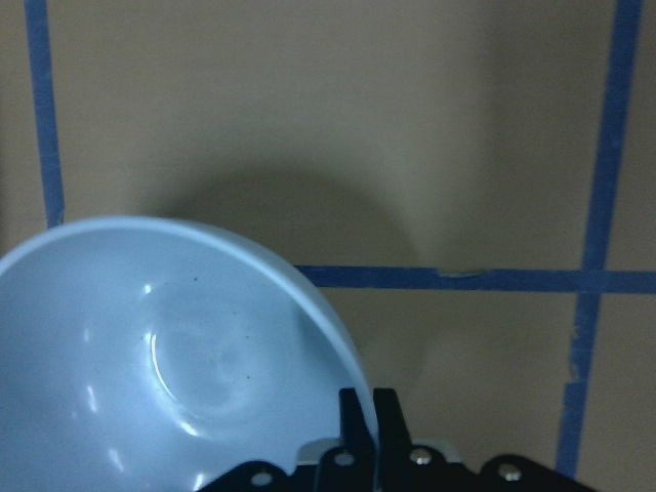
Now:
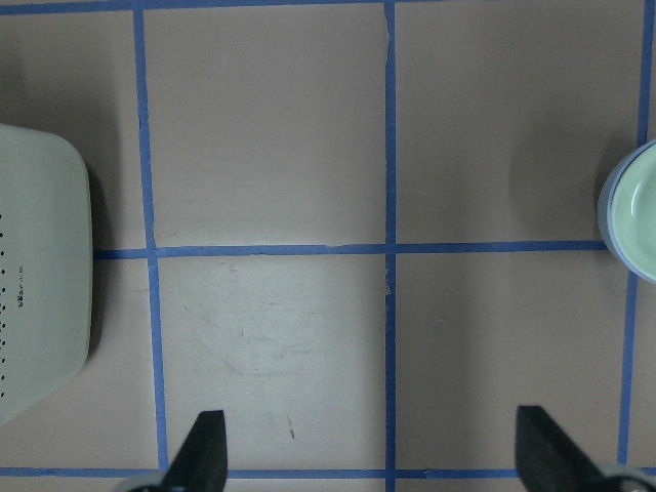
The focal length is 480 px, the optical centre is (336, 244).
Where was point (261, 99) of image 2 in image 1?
out of view
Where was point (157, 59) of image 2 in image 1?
out of view
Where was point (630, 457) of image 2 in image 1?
out of view
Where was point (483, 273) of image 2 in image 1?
out of view
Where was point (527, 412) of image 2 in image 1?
on the gripper
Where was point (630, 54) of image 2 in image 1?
out of view
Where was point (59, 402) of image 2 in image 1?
out of view
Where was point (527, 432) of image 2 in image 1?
on the gripper
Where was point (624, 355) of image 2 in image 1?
out of view
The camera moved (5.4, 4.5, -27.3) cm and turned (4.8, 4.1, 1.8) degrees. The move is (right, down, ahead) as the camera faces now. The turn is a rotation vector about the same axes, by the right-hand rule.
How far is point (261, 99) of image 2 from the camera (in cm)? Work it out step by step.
Same point in image 1: out of view, so can't triangulate
Depth by eye: about 46.1 cm
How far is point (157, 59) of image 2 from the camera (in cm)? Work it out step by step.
Same point in image 1: out of view, so can't triangulate
Depth by eye: about 45.6 cm
